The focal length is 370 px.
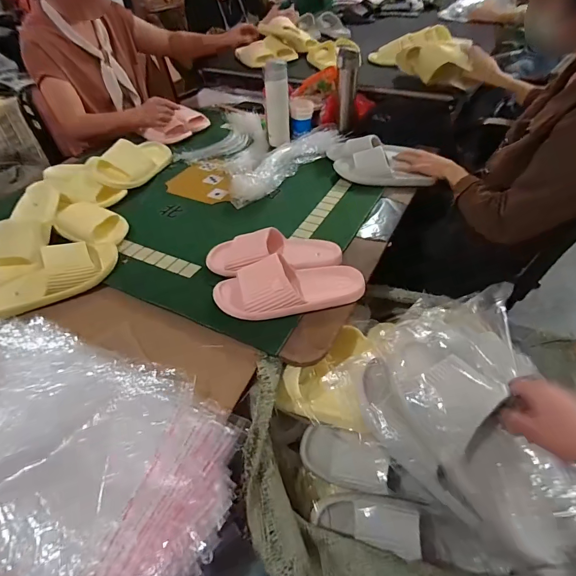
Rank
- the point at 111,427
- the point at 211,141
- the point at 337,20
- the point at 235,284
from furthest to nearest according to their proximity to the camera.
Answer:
1. the point at 337,20
2. the point at 211,141
3. the point at 235,284
4. the point at 111,427

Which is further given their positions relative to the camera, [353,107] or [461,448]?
[353,107]

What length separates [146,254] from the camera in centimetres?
76.0

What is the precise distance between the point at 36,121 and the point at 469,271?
1.52 meters

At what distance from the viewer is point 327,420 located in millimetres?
535

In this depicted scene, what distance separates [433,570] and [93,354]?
0.53 meters

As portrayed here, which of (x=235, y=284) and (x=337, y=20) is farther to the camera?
(x=337, y=20)

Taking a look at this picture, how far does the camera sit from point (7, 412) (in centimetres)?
49.4

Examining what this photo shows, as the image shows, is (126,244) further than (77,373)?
Yes

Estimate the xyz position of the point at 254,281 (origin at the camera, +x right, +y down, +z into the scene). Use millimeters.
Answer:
(-56, -11, 607)

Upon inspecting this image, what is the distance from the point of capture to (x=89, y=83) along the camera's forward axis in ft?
3.94

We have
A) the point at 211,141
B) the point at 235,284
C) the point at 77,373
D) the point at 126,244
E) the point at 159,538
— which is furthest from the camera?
the point at 211,141

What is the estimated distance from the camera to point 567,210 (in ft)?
2.42

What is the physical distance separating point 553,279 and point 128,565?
1.67m

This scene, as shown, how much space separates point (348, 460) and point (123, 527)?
28.2 centimetres

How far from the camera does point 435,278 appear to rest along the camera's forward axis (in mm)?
1007

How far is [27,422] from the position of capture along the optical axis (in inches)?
19.18

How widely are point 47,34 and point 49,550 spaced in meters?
1.34

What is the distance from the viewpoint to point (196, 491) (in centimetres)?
42.5

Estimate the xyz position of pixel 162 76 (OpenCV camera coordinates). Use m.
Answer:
(-0.656, -1.105, 1.912)

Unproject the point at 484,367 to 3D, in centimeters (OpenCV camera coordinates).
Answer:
(24.5, 9.9, 45.9)

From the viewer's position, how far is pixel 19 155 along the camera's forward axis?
7.317 feet

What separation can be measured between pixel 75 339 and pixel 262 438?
0.33 metres
